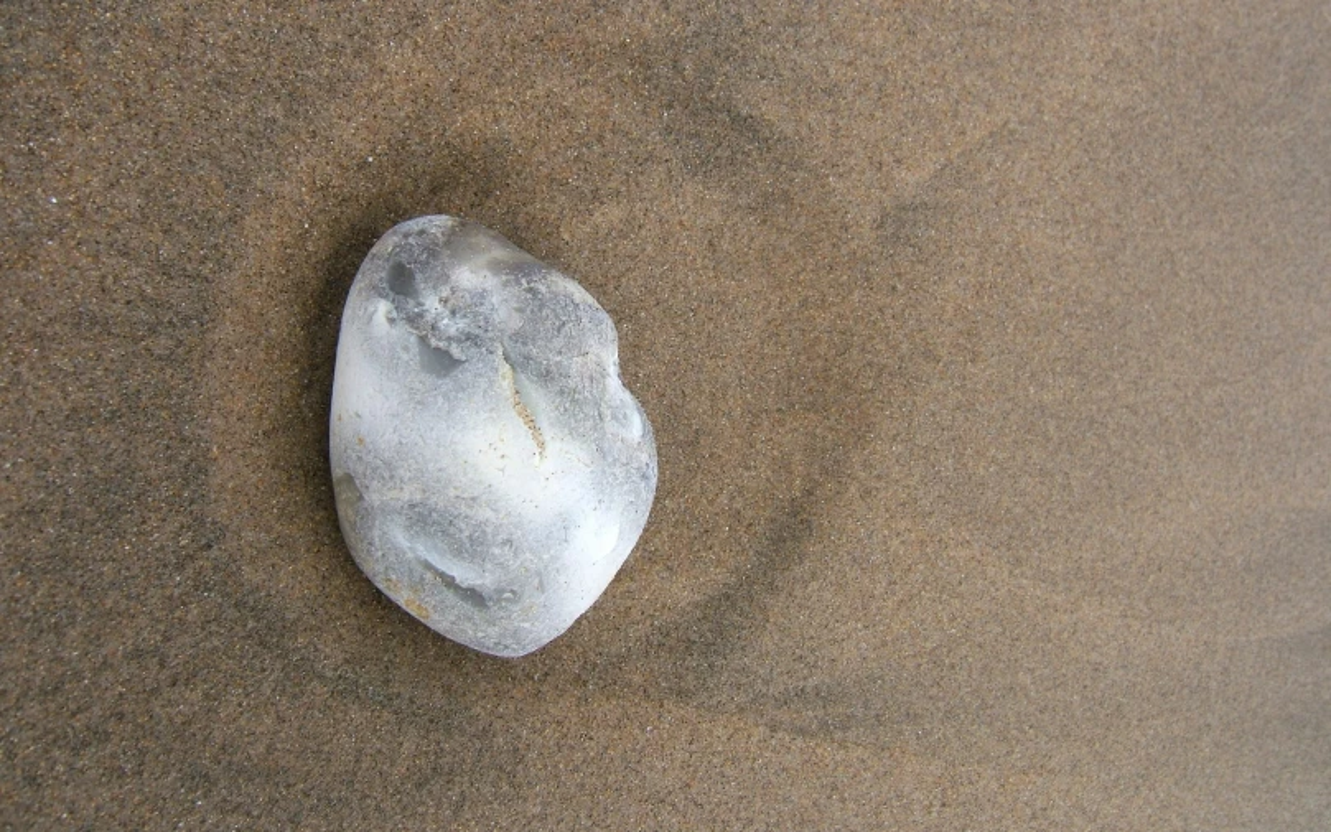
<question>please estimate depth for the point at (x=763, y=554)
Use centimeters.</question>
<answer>The point at (x=763, y=554) sits about 24.6 cm away.</answer>
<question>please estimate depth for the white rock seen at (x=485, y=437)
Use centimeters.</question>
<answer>The white rock seen at (x=485, y=437) sits about 19.7 cm away.</answer>
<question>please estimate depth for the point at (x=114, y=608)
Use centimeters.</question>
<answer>The point at (x=114, y=608) sits about 20.2 cm away.</answer>
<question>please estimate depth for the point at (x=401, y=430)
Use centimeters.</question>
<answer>The point at (x=401, y=430) sits about 19.7 cm away.</answer>
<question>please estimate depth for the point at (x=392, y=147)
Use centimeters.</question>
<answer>The point at (x=392, y=147) sits about 21.8 cm away.</answer>
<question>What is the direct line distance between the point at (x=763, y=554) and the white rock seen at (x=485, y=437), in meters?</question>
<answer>It's about 0.080 m.</answer>
